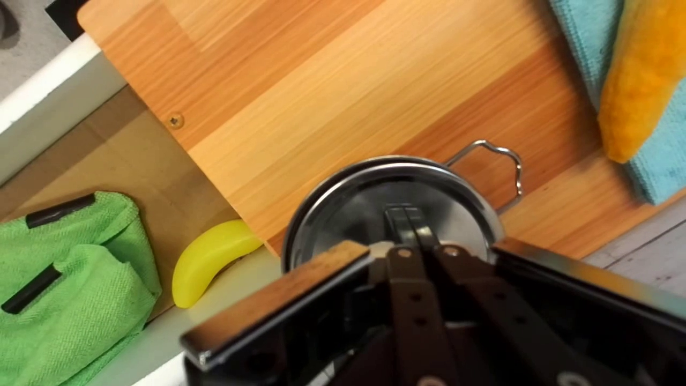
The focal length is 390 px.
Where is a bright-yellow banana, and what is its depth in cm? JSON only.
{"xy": [214, 262], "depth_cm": 29.1}
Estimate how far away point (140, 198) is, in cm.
29.2
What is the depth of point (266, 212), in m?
0.204
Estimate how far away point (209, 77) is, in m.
0.185
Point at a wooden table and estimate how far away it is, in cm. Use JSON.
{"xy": [322, 97], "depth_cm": 18.8}
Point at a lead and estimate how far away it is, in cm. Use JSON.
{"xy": [348, 209], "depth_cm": 17.4}
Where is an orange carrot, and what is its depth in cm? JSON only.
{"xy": [637, 97], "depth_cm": 15.9}
